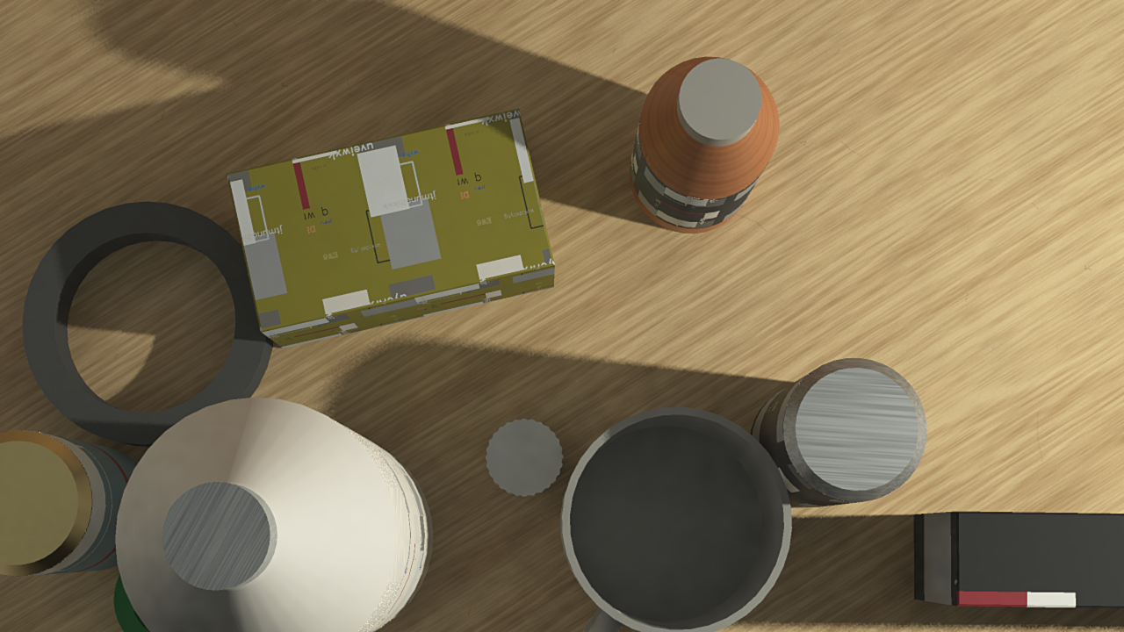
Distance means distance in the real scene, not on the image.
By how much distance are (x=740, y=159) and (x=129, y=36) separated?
0.294 metres

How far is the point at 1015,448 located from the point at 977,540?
10.8 cm

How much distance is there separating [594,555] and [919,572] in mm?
137

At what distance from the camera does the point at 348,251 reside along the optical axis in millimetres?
823

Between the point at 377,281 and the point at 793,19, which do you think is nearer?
the point at 377,281

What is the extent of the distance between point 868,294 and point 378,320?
0.694 feet

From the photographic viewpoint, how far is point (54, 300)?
87.0 centimetres

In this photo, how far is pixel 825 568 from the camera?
88.5 centimetres

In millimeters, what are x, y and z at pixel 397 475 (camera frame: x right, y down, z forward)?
(-60, 58, 751)

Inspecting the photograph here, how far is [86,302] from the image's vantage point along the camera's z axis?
89.5 cm

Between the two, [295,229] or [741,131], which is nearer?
[741,131]

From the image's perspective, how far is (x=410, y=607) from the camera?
88.2 centimetres

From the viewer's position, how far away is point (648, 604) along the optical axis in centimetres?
87.9

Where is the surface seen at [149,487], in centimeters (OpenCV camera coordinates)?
(-12.6, 5.3, 63.5)

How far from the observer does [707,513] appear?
883 millimetres

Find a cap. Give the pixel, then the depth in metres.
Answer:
(524,457), 0.873 metres

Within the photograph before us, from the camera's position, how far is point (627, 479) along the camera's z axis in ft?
2.902

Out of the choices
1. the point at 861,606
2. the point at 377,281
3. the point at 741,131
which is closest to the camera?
the point at 741,131
